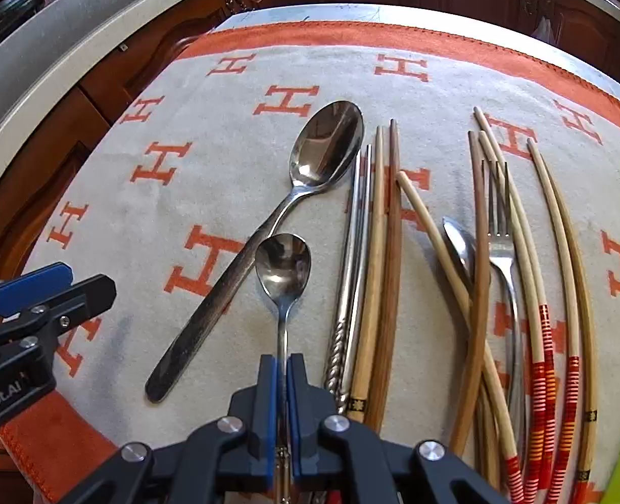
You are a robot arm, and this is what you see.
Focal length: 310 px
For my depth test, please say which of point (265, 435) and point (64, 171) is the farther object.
Point (64, 171) is farther.

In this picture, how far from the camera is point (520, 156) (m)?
Close to 0.169 metres.

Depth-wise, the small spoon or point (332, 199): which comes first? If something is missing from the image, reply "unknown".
I'd say the small spoon.

